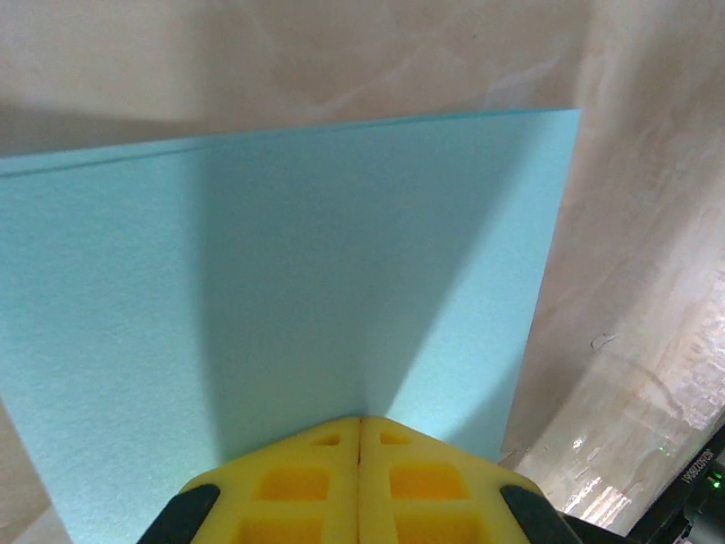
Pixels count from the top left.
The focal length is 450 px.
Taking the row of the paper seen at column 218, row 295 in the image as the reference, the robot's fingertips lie below it.
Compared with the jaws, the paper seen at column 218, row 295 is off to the left.
